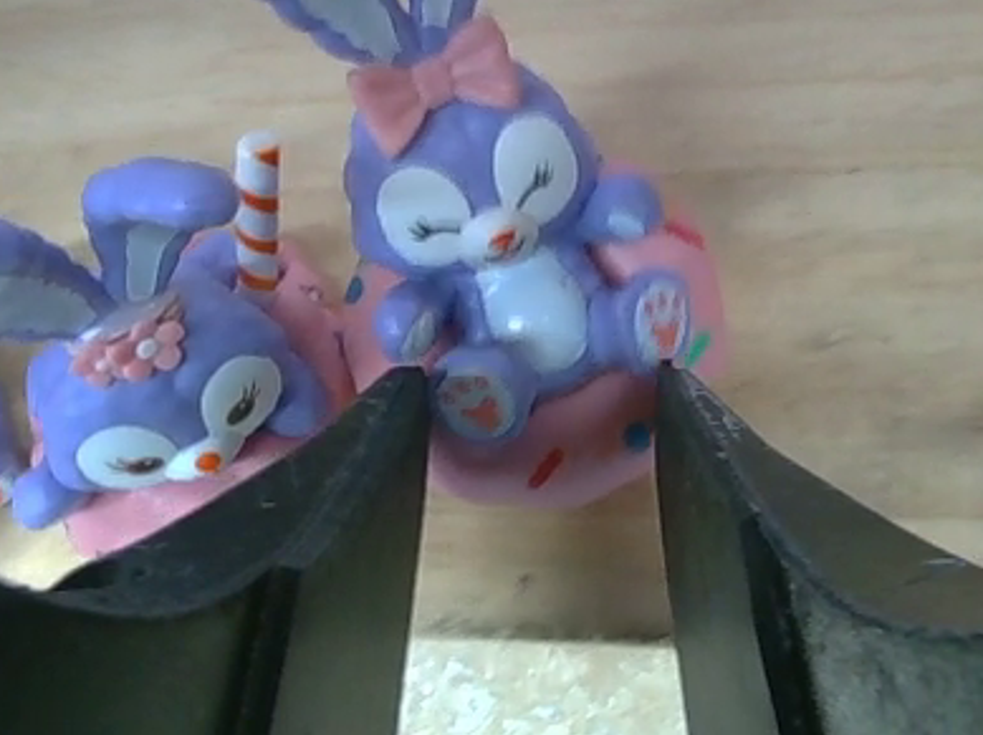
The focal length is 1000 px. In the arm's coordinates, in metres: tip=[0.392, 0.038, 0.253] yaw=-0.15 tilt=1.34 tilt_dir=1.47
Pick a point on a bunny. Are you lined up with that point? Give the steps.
Bunny: pixel (481, 190)
Where the gripper would land, going straight down: (539, 389)
Error right in the picture ~ -0.002 m
Error up in the picture ~ 0.018 m
Picture right, in the arm's axes = (cos(yaw), sin(yaw)) = (cos(-0.15), sin(-0.15)) = (0.989, -0.149)
Picture up, in the arm's axes = (-sin(yaw), cos(yaw)) = (0.149, 0.989)
Move = error right * picture right + error up * picture up = -0.002 * (0.989, -0.149) + 0.018 * (0.149, 0.989) = (0.001, 0.018) m
Target = tip + move = (0.392, 0.038) + (0.001, 0.018) = (0.393, 0.056) m
Distance to move = sqrt(0.001**2 + 0.018**2) = 0.018 m
Lined up (within 0.02 m)? 0.018 < 0.02, so yes
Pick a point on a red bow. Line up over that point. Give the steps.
Red bow: pixel (473, 71)
Where the gripper would land, going straight down: (539, 389)
Error right in the picture ~ -0.002 m
Error up in the picture ~ 0.031 m
Picture right, in the arm's axes = (cos(yaw), sin(yaw)) = (cos(-0.15), sin(-0.15)) = (0.989, -0.149)
Picture up, in the arm's axes = (-sin(yaw), cos(yaw)) = (0.149, 0.989)
Move = error right * picture right + error up * picture up = -0.002 * (0.989, -0.149) + 0.031 * (0.149, 0.989) = (0.003, 0.031) m
Target = tip + move = (0.392, 0.038) + (0.003, 0.031) = (0.395, 0.069) m
Distance to move = sqrt(0.003**2 + 0.031**2) = 0.031 m
Lined up before moving (within 0.02 m)? 0.031 >= 0.02, so no
